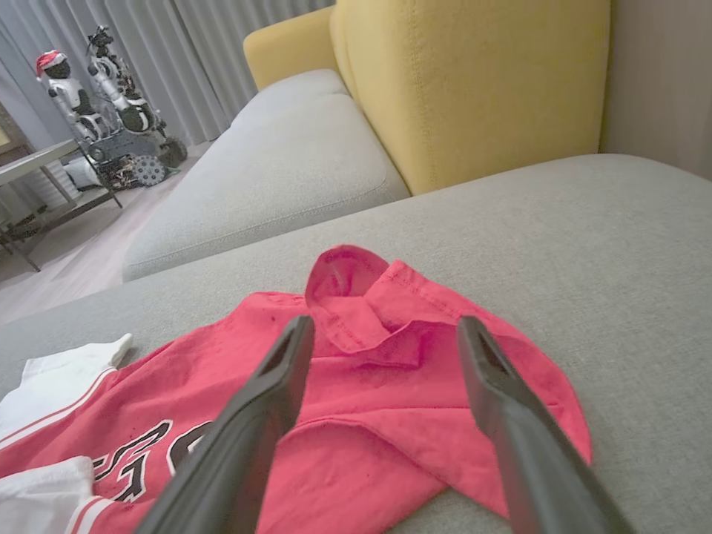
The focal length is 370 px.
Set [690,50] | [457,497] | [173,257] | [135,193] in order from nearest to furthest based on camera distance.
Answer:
[457,497] → [690,50] → [173,257] → [135,193]

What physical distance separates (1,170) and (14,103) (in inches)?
66.39

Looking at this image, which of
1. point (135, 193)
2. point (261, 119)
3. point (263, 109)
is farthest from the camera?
point (135, 193)

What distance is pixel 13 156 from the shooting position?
253.9 centimetres

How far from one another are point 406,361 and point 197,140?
152.66 inches

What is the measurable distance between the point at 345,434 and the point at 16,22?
4400mm

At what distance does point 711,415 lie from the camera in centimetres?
16.7

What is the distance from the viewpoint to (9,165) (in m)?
2.05

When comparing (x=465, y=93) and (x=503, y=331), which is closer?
(x=503, y=331)

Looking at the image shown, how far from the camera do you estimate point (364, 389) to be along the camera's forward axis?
22.7cm

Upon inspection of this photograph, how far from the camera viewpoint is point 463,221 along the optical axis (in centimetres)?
38.0

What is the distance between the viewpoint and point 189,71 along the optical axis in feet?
10.87

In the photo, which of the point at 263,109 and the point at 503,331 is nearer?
the point at 503,331

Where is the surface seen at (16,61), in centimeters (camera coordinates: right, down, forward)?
(-278.5, -168.6, 318.0)

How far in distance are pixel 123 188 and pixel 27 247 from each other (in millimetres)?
724

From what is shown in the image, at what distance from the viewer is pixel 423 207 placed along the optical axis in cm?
44.4

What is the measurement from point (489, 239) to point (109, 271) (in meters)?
1.74

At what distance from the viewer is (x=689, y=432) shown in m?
0.17

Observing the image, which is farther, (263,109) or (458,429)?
(263,109)

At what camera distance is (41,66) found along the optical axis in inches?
115.91

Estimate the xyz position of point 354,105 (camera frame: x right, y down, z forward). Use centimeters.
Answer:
(-0.3, -54.8, 129.9)

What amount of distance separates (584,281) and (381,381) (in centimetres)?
17.0

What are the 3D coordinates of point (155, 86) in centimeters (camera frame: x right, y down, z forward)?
(-171.5, -154.6, 335.4)
